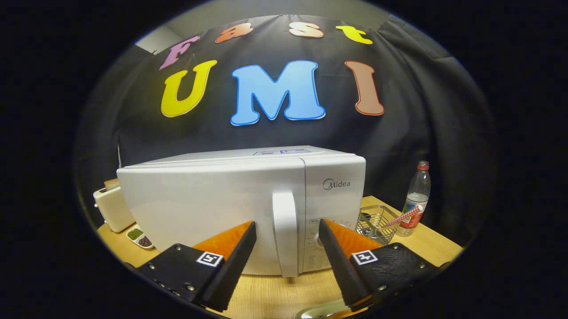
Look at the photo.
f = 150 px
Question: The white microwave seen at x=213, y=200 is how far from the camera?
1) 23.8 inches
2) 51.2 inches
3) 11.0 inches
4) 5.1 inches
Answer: 4) 5.1 inches

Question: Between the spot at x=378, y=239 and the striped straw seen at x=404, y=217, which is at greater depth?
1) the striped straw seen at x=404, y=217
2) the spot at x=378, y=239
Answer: 2) the spot at x=378, y=239

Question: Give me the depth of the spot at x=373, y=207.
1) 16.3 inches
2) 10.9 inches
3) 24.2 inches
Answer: 2) 10.9 inches

